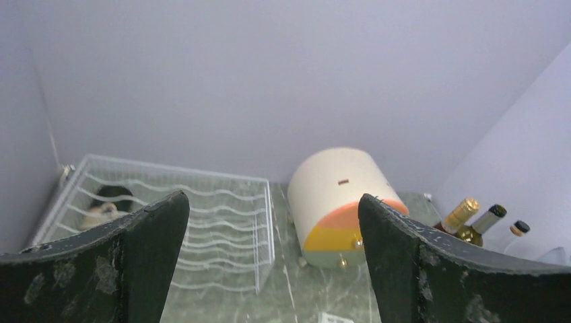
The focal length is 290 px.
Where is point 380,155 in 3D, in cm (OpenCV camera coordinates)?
(29.7, -2.6, 89.8)

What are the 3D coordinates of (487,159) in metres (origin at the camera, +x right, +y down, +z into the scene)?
(0.644, -0.014, 0.912)

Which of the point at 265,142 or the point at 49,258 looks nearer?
the point at 49,258

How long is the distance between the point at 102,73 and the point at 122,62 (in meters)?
0.048

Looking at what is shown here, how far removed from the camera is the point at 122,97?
630 mm

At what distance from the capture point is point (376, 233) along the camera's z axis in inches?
4.70

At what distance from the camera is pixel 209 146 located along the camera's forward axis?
2.482 feet

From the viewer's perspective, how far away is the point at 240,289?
61.0cm

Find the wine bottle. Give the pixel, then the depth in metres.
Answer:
(462,213), 0.526 metres

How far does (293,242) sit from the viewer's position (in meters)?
0.740

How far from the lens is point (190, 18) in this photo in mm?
552

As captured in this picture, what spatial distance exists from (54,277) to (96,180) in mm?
614

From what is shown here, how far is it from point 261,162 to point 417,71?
46.9 cm

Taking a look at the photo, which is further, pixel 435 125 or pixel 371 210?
pixel 435 125

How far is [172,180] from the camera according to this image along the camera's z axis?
628 mm

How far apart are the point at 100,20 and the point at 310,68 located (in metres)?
0.422

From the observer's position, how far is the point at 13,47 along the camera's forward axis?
48.6cm

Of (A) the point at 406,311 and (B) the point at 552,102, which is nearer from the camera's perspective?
(A) the point at 406,311
